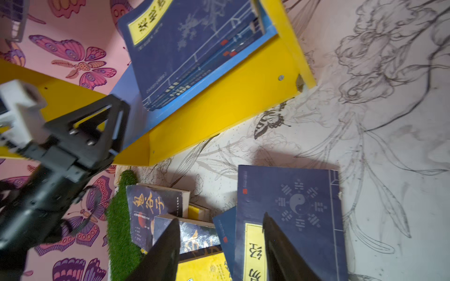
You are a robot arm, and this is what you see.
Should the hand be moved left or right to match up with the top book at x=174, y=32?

Left

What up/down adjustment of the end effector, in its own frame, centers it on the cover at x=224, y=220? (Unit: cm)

Down 13.7 cm

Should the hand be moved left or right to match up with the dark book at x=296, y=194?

Right

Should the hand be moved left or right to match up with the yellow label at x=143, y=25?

Left

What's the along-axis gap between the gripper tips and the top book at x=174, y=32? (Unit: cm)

15.8 cm

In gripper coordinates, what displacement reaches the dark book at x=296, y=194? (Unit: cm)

Right 10.4 cm, then down 7.5 cm, then forward 9.7 cm

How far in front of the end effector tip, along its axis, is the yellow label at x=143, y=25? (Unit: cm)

20.8 cm

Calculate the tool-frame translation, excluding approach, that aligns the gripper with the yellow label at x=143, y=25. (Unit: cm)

Left 10.8 cm, then up 11.8 cm

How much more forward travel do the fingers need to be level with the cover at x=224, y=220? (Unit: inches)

4.2 in

